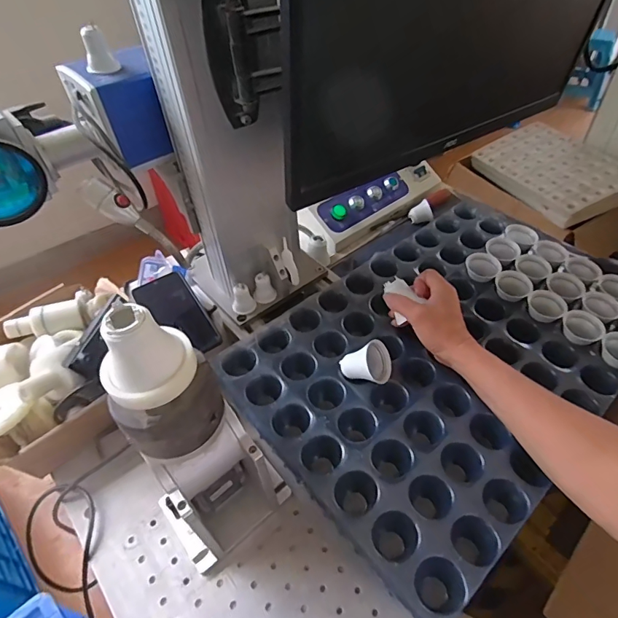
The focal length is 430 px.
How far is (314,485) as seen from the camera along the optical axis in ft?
1.48

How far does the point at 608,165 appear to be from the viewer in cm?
153.2

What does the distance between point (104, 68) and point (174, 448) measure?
16.05 inches

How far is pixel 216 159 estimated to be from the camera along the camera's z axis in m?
0.50

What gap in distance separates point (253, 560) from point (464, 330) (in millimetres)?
347

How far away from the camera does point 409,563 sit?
0.40 metres

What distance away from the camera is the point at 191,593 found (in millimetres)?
455

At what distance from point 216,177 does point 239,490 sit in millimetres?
359

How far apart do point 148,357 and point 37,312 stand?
1.372 ft

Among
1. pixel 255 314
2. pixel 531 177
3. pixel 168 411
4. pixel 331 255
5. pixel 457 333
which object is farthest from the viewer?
pixel 531 177

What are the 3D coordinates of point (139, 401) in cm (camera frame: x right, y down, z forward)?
(-11.6, 6.3, 30.8)

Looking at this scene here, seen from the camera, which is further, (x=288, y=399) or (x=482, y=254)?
(x=482, y=254)

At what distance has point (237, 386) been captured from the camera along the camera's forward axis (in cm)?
54.2

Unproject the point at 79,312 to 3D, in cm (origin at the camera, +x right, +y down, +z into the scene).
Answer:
(-32.5, 0.4, 63.5)

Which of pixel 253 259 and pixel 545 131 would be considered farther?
pixel 545 131

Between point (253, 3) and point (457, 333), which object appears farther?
point (457, 333)

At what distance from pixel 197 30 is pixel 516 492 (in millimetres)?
560

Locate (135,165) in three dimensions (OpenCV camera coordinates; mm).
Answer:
(-203, -171, 516)

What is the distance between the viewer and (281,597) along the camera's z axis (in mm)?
448

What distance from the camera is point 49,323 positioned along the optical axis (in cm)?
62.2

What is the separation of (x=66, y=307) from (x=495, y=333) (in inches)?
23.71

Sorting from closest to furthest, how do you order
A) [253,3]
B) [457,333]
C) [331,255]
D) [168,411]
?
[168,411] < [253,3] < [457,333] < [331,255]

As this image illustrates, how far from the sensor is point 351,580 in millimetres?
453
